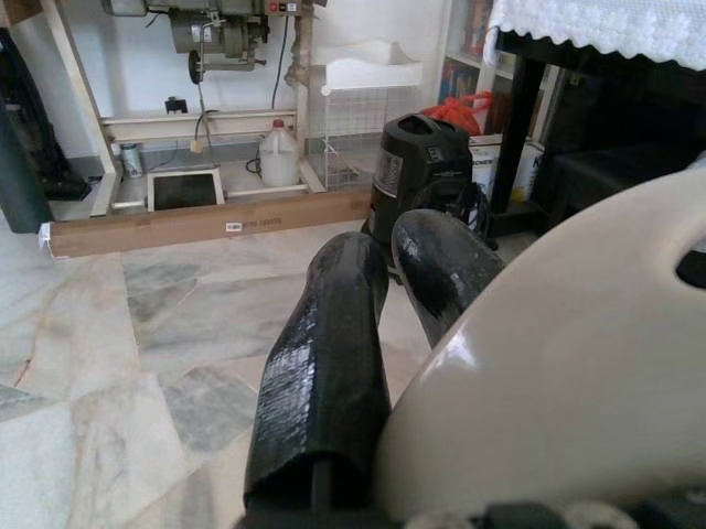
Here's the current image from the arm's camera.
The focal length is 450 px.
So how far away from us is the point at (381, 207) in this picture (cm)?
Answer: 129.5 centimetres
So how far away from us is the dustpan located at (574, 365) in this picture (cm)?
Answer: 7.5 centimetres
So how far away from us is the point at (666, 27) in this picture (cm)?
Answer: 74.4 centimetres
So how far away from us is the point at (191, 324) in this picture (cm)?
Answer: 111.8 centimetres
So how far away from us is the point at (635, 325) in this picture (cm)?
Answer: 7.3 centimetres
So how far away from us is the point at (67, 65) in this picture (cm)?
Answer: 135.3 centimetres
